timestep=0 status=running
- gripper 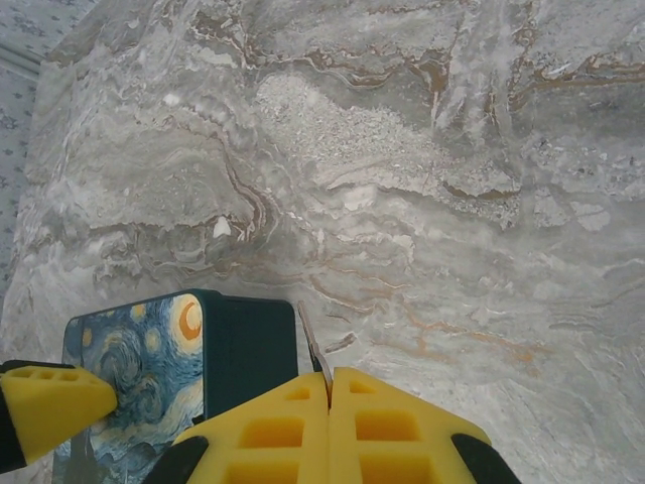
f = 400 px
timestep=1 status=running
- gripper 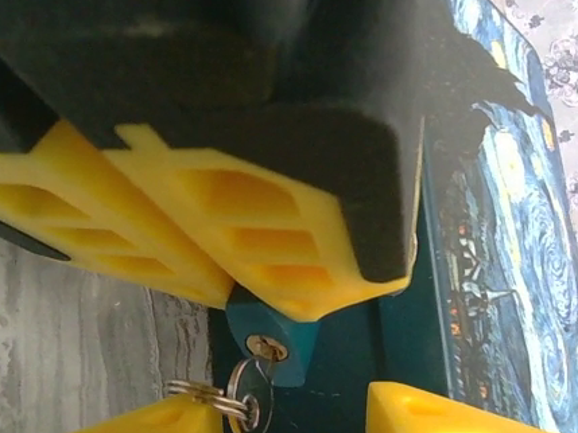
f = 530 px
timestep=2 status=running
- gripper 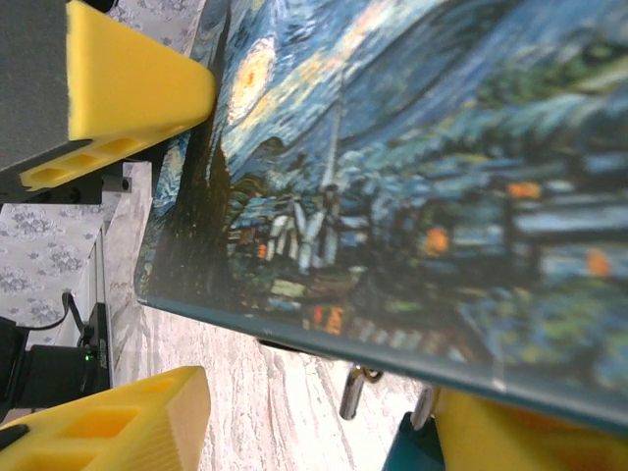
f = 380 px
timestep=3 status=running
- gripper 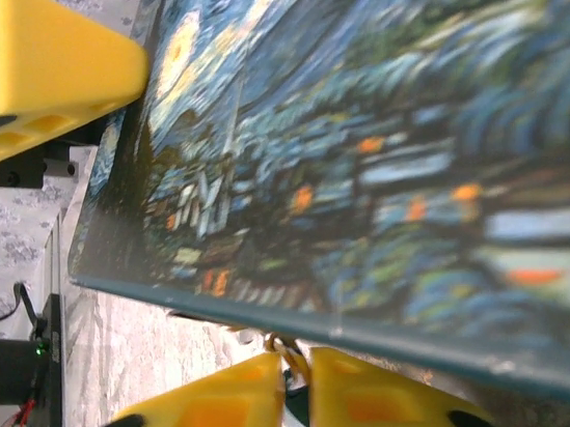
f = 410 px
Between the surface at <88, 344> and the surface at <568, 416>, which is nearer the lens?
The surface at <568, 416>
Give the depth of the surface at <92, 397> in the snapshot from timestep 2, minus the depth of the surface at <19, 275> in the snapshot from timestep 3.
-57.8 centimetres
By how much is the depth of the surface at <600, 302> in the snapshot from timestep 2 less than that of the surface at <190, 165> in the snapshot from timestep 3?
4.5 centimetres
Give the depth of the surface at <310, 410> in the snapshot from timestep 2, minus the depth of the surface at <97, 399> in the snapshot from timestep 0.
-8.1 centimetres
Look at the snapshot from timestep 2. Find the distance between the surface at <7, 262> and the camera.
59.3 centimetres
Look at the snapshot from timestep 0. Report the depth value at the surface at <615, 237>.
16.8 centimetres
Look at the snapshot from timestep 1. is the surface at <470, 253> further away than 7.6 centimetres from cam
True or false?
True
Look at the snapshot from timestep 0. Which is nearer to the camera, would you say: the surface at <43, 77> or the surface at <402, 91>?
The surface at <402, 91>
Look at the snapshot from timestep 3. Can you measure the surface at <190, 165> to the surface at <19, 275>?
71.7 centimetres
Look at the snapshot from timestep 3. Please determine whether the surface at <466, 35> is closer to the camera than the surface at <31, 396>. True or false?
True
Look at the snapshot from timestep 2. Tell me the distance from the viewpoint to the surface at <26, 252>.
60.0 centimetres
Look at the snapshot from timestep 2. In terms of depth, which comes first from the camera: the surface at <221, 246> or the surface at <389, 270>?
The surface at <389, 270>
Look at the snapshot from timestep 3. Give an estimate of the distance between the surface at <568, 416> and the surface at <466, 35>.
8.3 centimetres
